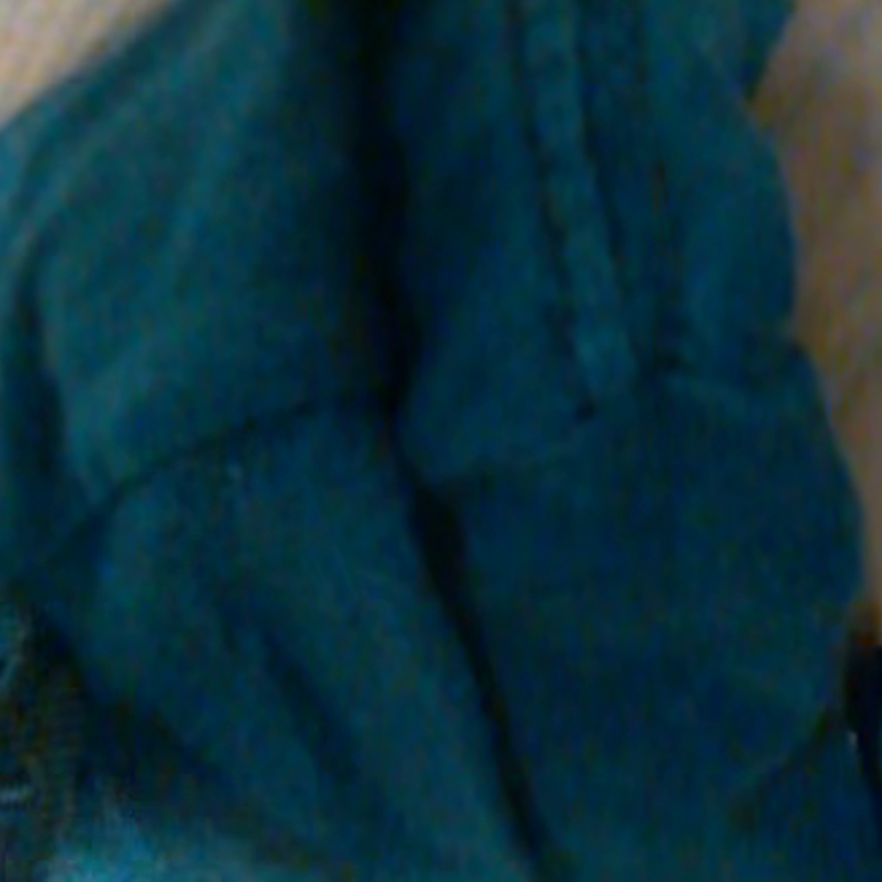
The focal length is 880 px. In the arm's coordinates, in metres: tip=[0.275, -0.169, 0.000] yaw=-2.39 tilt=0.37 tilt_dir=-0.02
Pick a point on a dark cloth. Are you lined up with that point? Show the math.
Dark cloth: pixel (424, 316)
Spot straight below the gripper: (470, 713)
Gap right in the image ≈ -0.001 m
Gap up in the image ≈ 0.044 m
Image right, in the arm's axes = (cos(yaw), sin(yaw)) = (cos(-2.39), sin(-2.39)) = (-0.731, -0.683)
Image up, in the arm's axes = (-sin(yaw), cos(yaw)) = (0.683, -0.731)
Move = gap right × image right + gap up × image up = -0.001 × (-0.731, -0.683) + 0.044 × (0.683, -0.731) = (0.031, -0.031) m
Goal = tip + move = (0.275, -0.169) + (0.031, -0.031) = (0.306, -0.200) m
Length of the move = √(0.031² + (-0.031)²) = 0.044 m
Lined up (within 0.02 m)? 0.044 ≥ 0.02, so no
